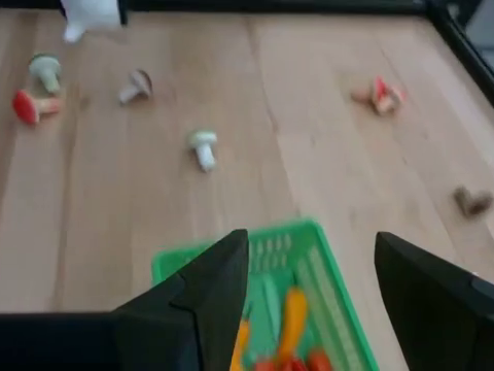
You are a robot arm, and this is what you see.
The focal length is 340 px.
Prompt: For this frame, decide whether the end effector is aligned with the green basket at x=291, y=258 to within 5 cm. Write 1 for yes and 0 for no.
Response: 0

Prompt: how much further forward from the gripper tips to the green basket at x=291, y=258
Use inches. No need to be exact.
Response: 5 in.

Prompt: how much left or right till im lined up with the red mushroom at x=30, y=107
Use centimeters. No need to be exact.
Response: 23 cm left.

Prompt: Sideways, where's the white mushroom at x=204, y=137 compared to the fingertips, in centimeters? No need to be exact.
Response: 8 cm left.

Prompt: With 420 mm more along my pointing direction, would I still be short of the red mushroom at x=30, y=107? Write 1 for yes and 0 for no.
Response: 0

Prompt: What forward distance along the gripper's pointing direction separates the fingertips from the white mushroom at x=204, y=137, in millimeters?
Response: 198 mm.

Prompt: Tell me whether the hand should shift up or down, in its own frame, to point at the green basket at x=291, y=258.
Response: Down.

